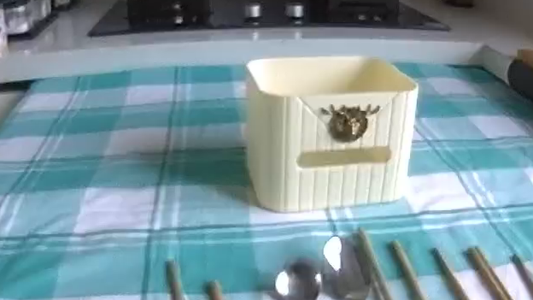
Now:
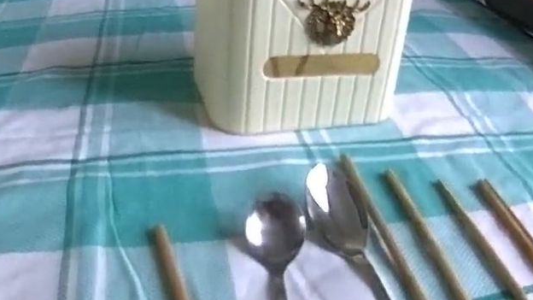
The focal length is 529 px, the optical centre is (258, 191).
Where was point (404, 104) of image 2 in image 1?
[418, 184]
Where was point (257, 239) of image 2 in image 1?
[284, 291]
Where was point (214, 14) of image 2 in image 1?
[259, 116]
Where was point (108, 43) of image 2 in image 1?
[176, 132]
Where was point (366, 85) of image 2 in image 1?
[381, 172]
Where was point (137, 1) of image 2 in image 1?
[202, 93]
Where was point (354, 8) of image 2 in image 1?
[366, 112]
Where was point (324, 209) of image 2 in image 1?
[336, 270]
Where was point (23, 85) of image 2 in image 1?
[108, 167]
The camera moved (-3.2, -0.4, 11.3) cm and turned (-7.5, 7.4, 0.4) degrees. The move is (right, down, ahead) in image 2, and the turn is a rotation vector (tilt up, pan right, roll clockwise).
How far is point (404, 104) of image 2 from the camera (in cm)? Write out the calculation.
Match in image 1: (418, 184)
Lens distortion: small
Corrected for the turn = (418, 184) rotated by (7.5, -7.4, -0.4) degrees = (347, 115)
Shift in x = 347 - 404 = -57 px
Pixels from centre = 347 - 258 = 89 px
Depth = (focal length * move right - pixels from centre * move ahead) / shift = (529 * (-3.2) - 89 * 11.3) / (-57) = (-1692.8 - 1005.7) / (-57) = -2698.5 / (-57) = 47.3 cm
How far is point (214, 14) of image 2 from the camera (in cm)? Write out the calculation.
Match in image 1: (259, 116)
Lens distortion: too large to triangulate
Depth by eye ≈ 38.3 cm
